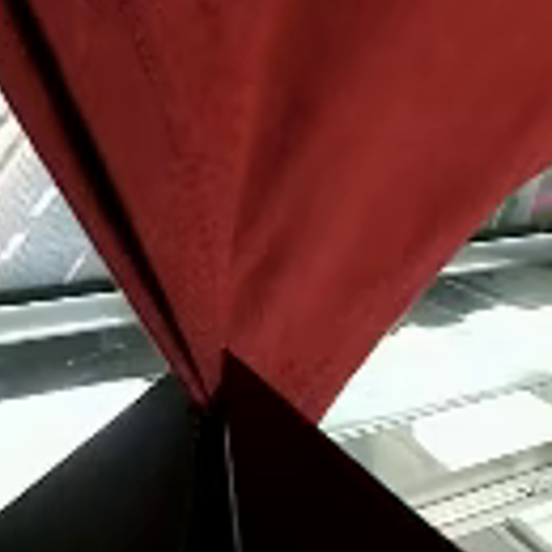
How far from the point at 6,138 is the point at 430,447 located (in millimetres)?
236

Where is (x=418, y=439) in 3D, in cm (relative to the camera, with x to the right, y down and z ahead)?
(5.6, 6.5, 41.2)

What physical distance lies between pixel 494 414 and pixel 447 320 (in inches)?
2.65

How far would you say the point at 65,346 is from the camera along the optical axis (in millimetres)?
289

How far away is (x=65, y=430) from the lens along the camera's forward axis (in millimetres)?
301

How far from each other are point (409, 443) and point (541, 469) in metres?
0.097

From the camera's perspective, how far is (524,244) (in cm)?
39.6

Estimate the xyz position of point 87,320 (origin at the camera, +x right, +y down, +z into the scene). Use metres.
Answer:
(-0.054, 0.013, 0.291)

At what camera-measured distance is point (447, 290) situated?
0.382 metres

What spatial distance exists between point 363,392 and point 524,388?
0.095m

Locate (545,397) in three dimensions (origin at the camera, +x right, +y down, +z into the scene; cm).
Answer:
(11.6, 5.2, 45.2)

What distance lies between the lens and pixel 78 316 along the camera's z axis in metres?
0.289

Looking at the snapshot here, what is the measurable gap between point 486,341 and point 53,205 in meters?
0.204

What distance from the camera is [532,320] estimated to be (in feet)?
1.380

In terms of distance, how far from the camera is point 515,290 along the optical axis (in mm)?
405

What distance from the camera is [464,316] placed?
1.290 ft

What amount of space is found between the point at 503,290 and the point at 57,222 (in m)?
0.196

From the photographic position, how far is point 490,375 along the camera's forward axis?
0.421 m
